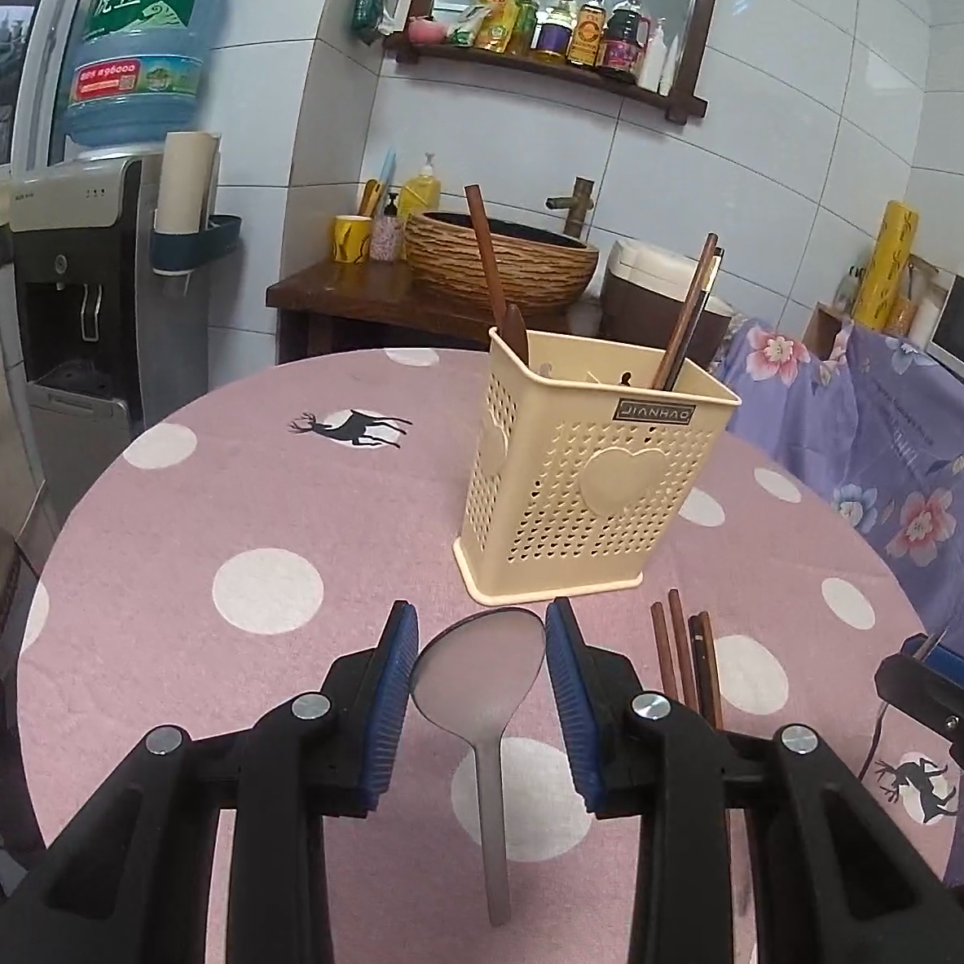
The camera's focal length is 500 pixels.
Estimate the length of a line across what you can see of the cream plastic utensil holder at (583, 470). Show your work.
Actual size ≈ 16.6 cm
Edges: (575, 595), (618, 344)
Size in pixels = √((618 − 575)² + (595 − 344)²) = 255 px
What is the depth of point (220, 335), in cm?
90.0
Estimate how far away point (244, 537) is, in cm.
30.7
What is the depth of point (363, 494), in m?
0.370
